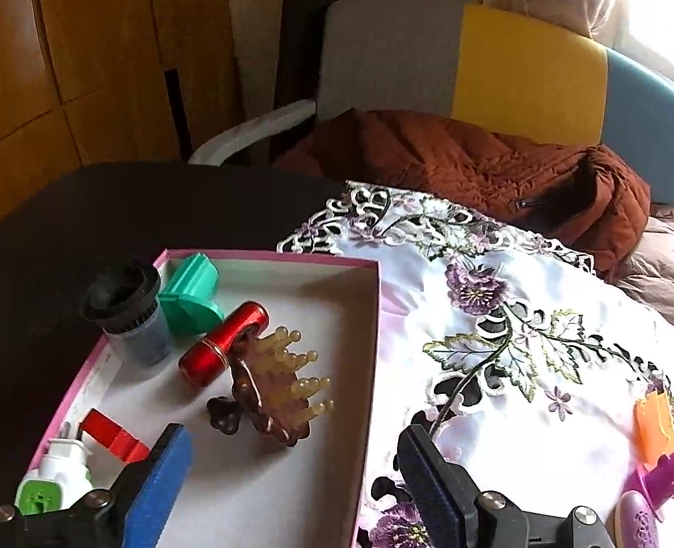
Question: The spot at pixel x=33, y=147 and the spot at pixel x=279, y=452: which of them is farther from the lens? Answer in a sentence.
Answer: For the spot at pixel x=33, y=147 versus the spot at pixel x=279, y=452, the deeper object is the spot at pixel x=33, y=147.

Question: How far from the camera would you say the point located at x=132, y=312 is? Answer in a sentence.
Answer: The camera depth at the point located at x=132, y=312 is 18.2 centimeters.

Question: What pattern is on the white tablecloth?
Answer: Embroidered flowers and leaves.

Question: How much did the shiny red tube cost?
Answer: Can't tell from the photo.

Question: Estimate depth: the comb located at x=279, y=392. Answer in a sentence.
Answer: The camera's distance to the comb located at x=279, y=392 comes out to 15.5 centimeters.

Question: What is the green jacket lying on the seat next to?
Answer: The jacket is reddish-brown, not green.

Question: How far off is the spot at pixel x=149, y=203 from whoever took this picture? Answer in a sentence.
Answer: The spot at pixel x=149, y=203 appears at a camera distance of 43.2 centimeters.

